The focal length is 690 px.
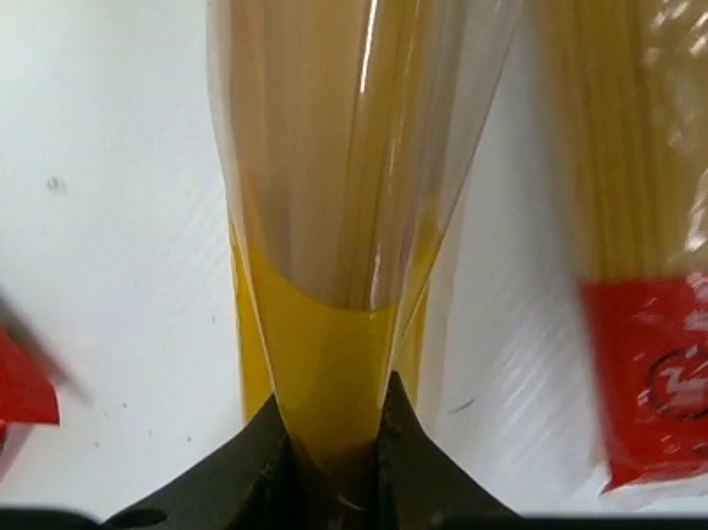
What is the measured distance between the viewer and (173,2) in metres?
0.233

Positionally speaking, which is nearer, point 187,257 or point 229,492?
point 229,492

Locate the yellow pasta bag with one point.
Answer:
(346,90)

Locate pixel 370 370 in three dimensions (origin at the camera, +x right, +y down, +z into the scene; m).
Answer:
(0.002, 0.015, 0.098)

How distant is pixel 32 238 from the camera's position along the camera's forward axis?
26.5 centimetres

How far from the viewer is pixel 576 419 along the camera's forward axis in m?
0.233

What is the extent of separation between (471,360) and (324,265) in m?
0.152

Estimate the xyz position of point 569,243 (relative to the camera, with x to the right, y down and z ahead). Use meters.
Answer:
(0.069, -0.007, 0.221)

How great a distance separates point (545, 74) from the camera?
0.207 meters

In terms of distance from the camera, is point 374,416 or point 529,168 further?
point 529,168

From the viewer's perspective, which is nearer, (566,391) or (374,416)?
(374,416)

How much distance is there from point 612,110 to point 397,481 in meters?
0.139

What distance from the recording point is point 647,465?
0.686 feet

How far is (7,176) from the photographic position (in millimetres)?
261

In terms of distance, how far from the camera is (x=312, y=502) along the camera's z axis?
106 mm

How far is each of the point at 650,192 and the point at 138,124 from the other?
16.9cm

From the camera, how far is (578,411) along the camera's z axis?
23.2 cm

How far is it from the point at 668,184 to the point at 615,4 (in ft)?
0.161
